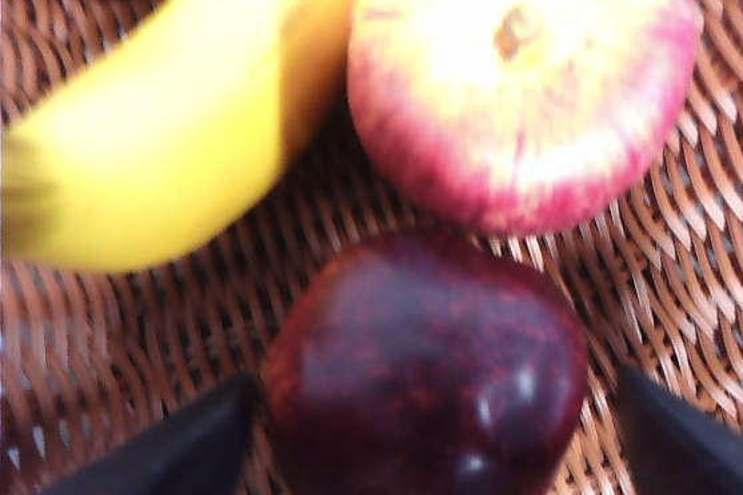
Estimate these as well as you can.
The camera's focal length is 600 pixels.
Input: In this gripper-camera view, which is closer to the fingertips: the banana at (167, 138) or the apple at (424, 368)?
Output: apple
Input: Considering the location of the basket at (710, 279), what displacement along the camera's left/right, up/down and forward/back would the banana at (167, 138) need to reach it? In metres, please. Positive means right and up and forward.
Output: [+0.114, -0.027, +0.046]
